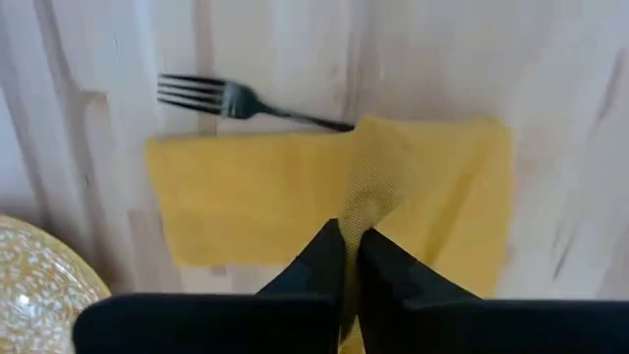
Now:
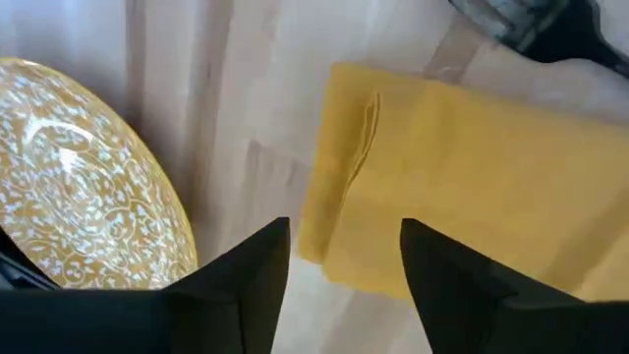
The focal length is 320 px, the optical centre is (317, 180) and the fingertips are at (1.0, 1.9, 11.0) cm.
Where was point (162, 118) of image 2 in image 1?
[67, 218]
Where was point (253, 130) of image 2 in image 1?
[126, 203]
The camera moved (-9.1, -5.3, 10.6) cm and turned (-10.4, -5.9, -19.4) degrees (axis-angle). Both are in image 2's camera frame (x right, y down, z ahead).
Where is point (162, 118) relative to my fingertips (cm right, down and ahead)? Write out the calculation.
Same point in image 1: (67, 218)
Lens distortion: small, but the point shifts too little to triangulate reliably
Depth ≈ 19.3 cm
Right of the camera = (x - centre x) × depth / focal length = (162 - 317) × 19.3 / 320 = -9.3 cm
Down from the camera = (y - centre y) × depth / focal length = (118 - 180) × 19.3 / 320 = -3.7 cm
From the fingertips = (right, down, depth) - fingertips = (-9.3, -3.7, 19.3) - (1.0, 1.9, 11.0) = (-10.3, -5.6, 8.3) cm
Between the fingers? no
